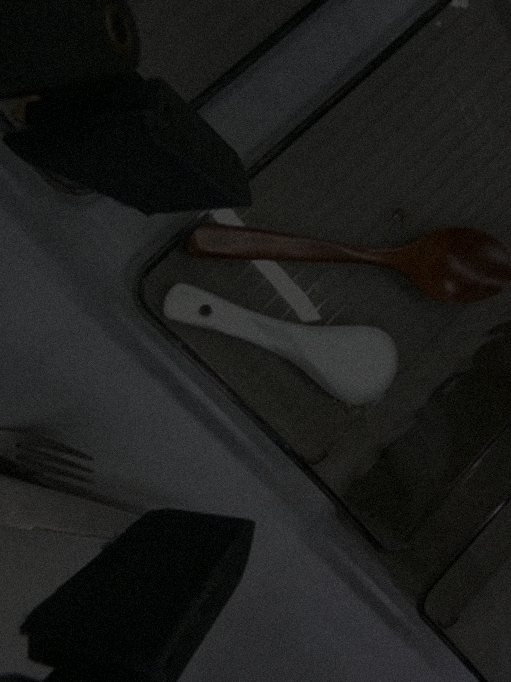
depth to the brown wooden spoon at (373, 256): 232 millimetres
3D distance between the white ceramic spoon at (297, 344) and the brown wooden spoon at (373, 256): 59 millimetres
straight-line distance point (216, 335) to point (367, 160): 119 millimetres
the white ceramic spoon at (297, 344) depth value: 228 millimetres
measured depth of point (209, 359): 229 millimetres
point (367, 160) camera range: 235 millimetres
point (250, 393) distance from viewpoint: 241 millimetres
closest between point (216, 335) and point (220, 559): point (220, 559)
